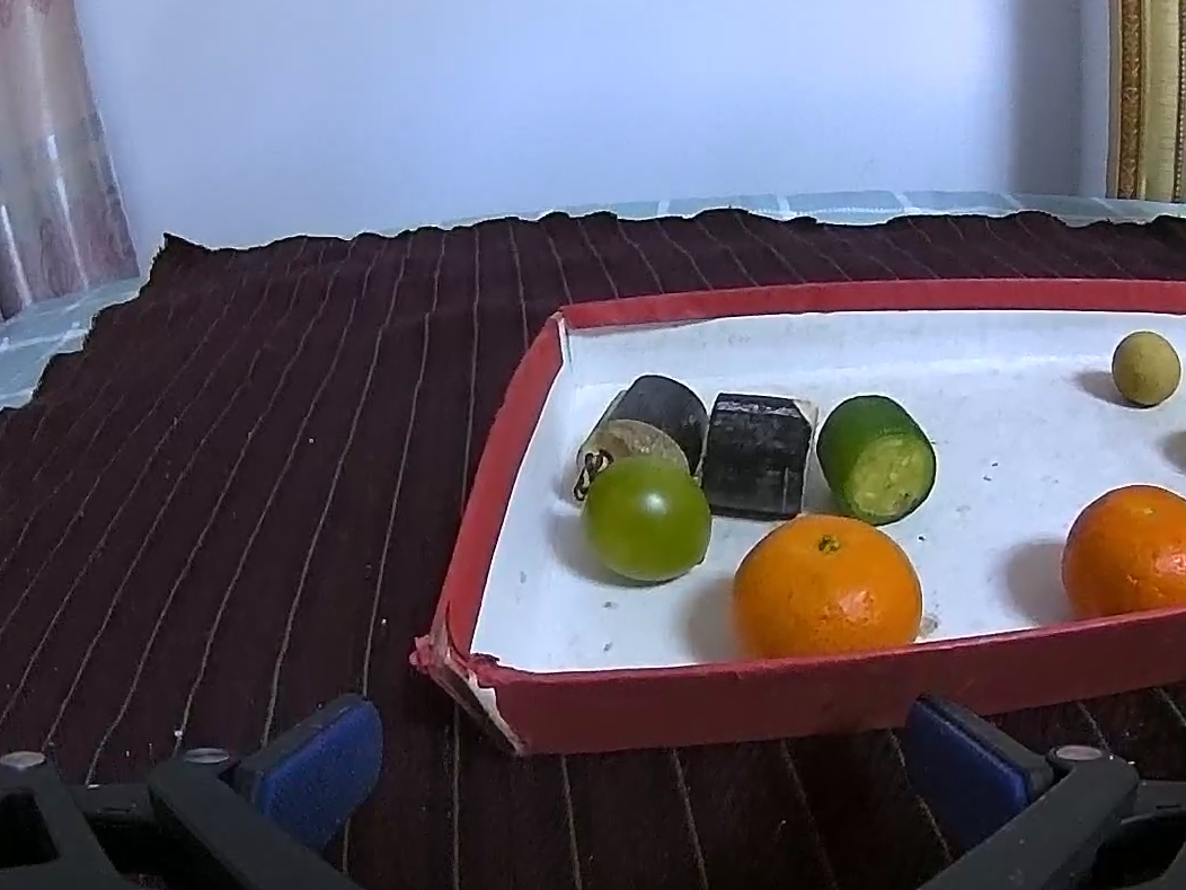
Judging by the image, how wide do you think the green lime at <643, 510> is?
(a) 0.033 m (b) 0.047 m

(a) 0.033 m

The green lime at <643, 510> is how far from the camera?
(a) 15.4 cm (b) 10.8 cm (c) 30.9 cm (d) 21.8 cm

(d) 21.8 cm

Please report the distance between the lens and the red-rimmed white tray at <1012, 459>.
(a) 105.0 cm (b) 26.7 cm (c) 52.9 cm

(b) 26.7 cm

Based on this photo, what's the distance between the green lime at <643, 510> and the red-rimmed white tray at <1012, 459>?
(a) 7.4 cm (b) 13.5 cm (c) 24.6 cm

(b) 13.5 cm

